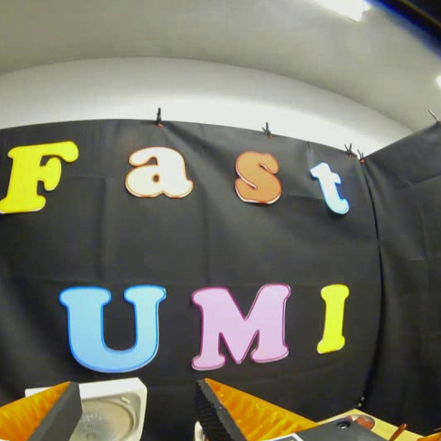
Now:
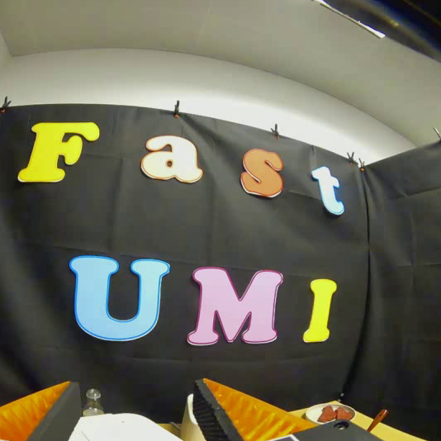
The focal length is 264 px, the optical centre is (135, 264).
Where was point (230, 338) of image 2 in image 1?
[238, 359]
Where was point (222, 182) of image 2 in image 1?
[215, 193]
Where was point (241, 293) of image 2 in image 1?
[246, 311]
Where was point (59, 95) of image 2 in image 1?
[36, 115]
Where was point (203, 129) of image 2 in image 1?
[189, 136]
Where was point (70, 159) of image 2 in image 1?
[50, 184]
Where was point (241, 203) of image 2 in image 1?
[238, 213]
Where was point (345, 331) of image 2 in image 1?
[361, 336]
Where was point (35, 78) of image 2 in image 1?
[10, 99]
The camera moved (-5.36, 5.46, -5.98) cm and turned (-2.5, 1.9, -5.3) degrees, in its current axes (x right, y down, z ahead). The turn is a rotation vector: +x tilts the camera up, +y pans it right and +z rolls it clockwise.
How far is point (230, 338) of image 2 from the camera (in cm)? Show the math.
In image 1: (238, 359)
Lens distortion: too large to triangulate
Depth: about 82.6 cm
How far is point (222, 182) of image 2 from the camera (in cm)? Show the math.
In image 1: (215, 193)
Lens distortion: too large to triangulate
Depth: about 91.4 cm
